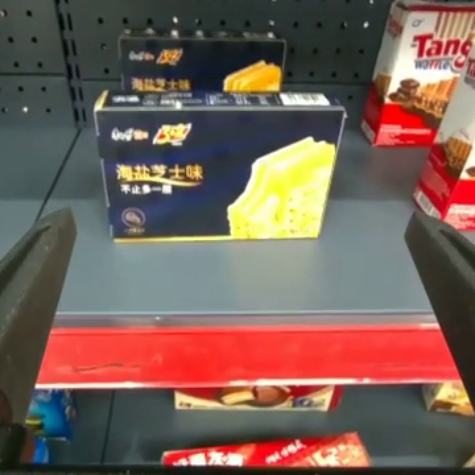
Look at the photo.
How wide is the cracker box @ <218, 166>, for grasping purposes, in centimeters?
10.5 centimeters
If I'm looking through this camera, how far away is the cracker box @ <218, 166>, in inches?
11.3 inches
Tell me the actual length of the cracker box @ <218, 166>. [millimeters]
156 millimeters
